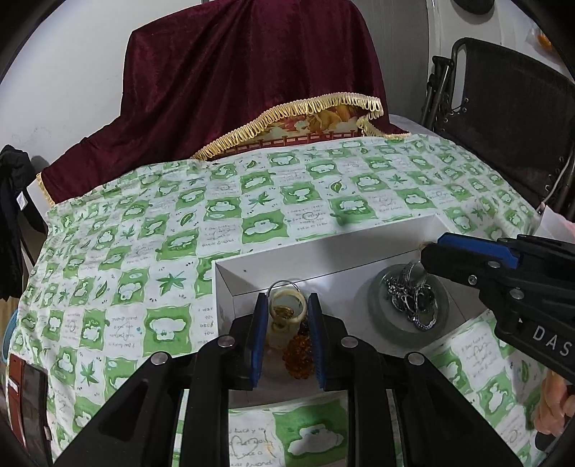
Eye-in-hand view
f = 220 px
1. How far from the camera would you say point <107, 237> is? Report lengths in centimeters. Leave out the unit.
23.7
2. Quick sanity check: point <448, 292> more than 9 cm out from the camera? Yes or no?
Yes
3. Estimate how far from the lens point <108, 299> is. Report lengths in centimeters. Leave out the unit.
16.4
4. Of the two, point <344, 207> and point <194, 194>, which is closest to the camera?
point <344, 207>
